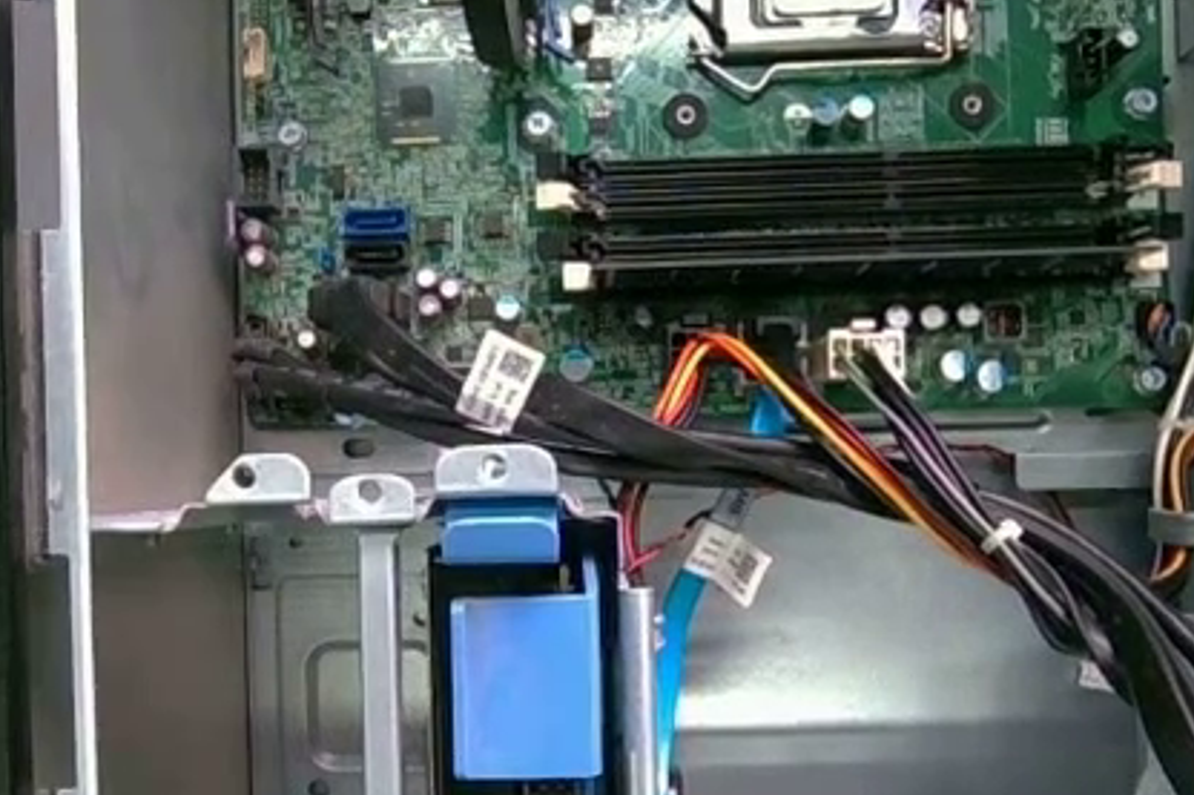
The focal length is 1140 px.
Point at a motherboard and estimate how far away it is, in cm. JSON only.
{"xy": [618, 73], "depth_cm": 29.9}
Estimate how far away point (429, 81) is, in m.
0.301
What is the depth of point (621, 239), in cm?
29.1
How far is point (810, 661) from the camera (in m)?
0.315
